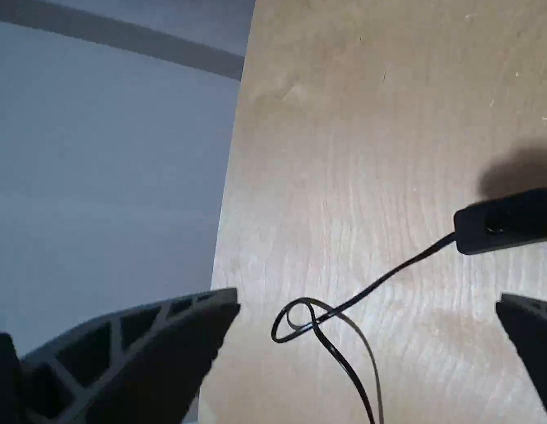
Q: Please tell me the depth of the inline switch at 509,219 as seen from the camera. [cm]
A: approx. 18.1cm
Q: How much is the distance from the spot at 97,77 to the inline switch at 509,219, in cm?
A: approx. 142.7cm
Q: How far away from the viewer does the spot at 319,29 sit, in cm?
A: approx. 36.8cm
